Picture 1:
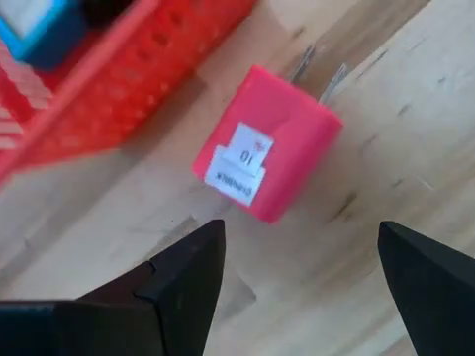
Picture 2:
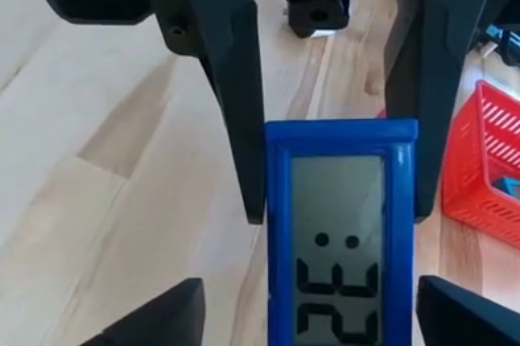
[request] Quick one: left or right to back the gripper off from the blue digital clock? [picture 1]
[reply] right
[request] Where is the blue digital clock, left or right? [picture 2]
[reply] right
